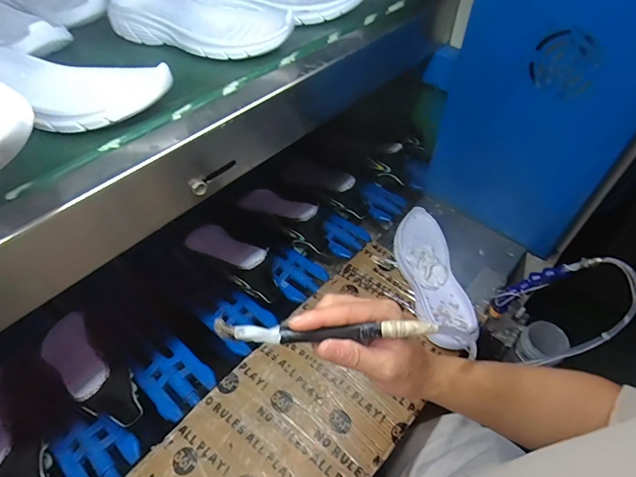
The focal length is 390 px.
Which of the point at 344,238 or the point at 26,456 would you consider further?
the point at 344,238

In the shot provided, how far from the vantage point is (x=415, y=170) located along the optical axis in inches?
40.74

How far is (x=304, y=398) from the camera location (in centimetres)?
58.0

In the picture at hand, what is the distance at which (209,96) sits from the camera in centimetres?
43.4

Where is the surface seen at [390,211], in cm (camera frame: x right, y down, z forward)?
(17.1, -6.3, 92.3)

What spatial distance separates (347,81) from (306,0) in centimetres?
23.2

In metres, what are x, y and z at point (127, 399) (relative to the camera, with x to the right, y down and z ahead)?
(-0.277, 0.234, 0.571)

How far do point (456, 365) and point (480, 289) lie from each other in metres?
0.395

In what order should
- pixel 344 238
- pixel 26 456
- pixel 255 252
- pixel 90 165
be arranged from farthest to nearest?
pixel 344 238 > pixel 255 252 > pixel 26 456 > pixel 90 165

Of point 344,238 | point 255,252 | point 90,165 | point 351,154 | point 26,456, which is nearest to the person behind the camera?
point 90,165

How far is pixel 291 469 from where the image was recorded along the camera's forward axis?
0.522 m

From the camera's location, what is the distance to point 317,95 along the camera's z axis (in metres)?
0.854

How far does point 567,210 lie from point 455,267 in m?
0.381

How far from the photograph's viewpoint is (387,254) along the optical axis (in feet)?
2.526

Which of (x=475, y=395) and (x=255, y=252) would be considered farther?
(x=255, y=252)

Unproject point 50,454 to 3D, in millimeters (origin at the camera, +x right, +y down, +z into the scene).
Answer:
(-391, 317, 575)

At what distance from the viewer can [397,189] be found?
3.156ft

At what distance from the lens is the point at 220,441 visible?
54.2 cm

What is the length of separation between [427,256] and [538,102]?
322mm

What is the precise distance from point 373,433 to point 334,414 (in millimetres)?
59

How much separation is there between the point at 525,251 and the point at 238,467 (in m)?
0.668

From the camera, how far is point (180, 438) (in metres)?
0.545
